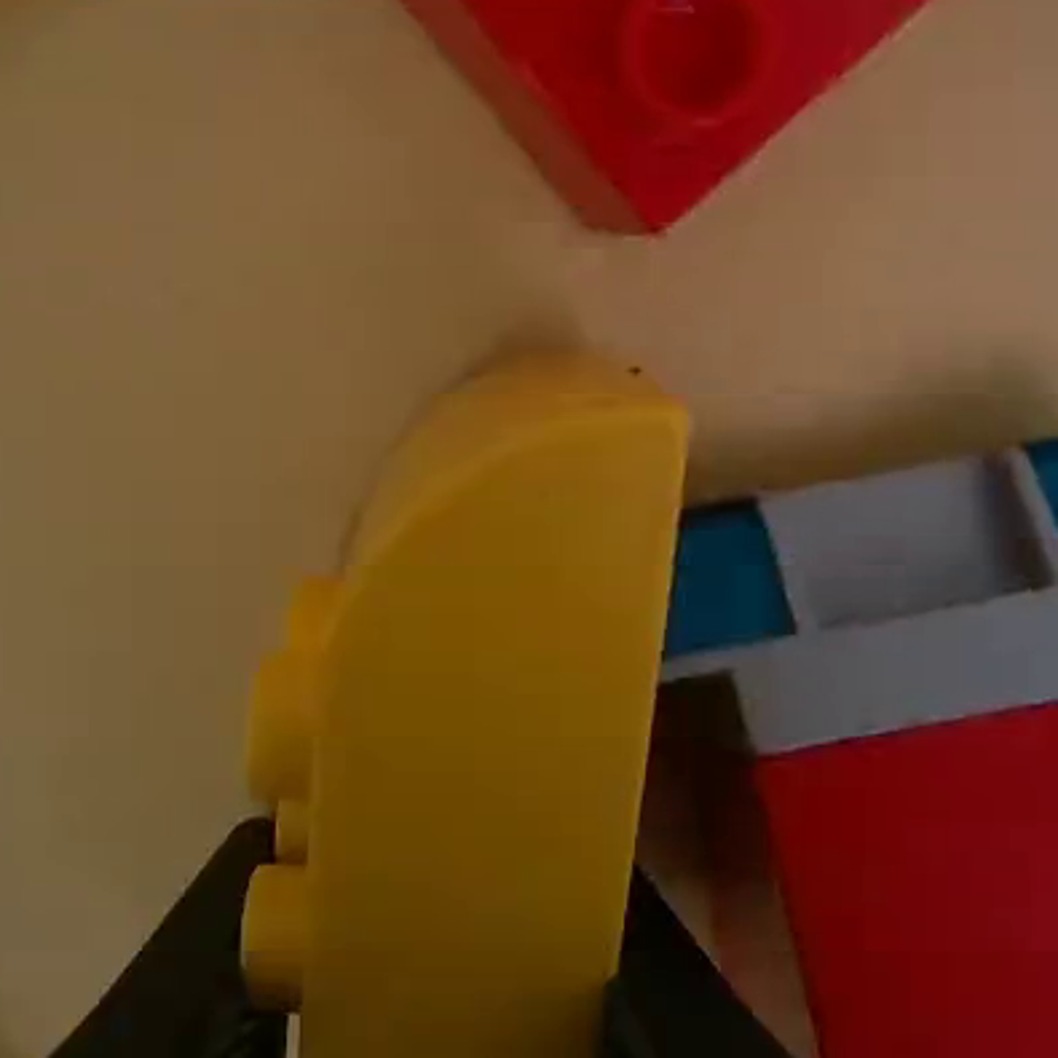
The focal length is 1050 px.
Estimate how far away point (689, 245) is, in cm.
8.8
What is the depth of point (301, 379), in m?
0.089
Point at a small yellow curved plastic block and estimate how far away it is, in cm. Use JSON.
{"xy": [456, 740], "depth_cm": 6.5}
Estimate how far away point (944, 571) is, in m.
0.083
